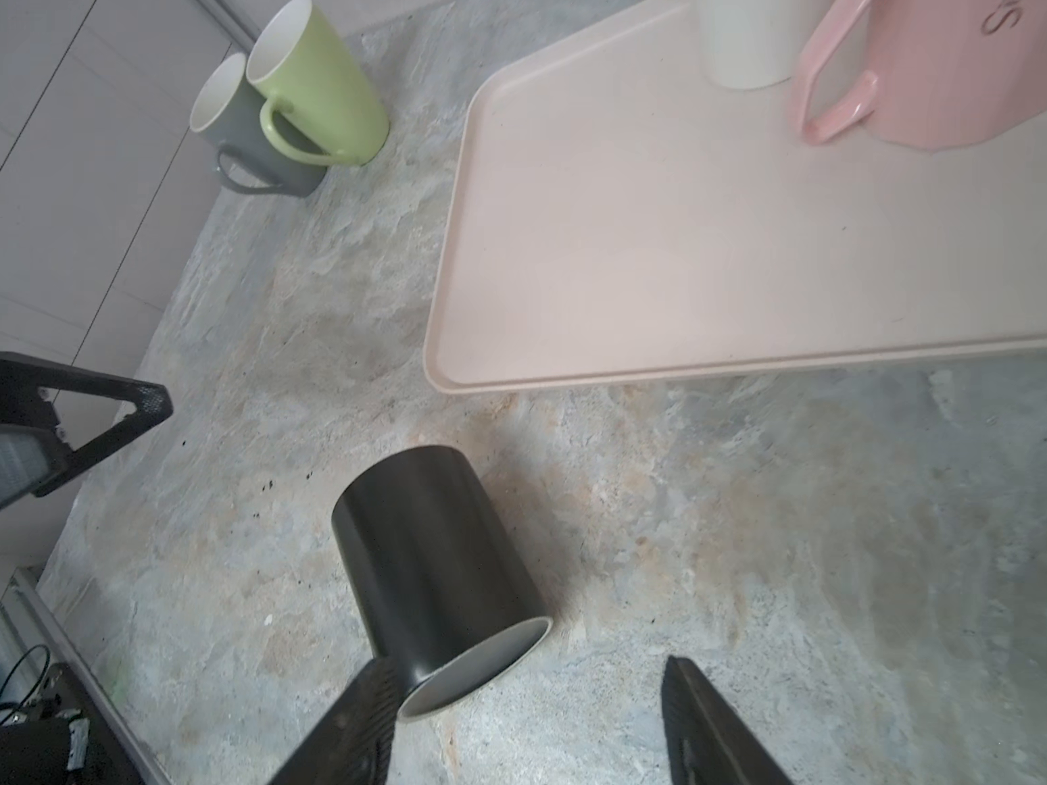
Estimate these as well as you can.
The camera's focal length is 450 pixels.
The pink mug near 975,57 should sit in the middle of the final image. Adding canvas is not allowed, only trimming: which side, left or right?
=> Left
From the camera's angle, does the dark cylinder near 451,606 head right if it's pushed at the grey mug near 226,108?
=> No
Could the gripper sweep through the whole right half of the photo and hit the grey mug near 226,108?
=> No
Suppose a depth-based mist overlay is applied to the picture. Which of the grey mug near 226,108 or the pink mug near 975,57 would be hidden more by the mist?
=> The grey mug
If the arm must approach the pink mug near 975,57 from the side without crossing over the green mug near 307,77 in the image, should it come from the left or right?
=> Right
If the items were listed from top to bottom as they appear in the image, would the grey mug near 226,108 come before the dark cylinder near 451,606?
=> Yes
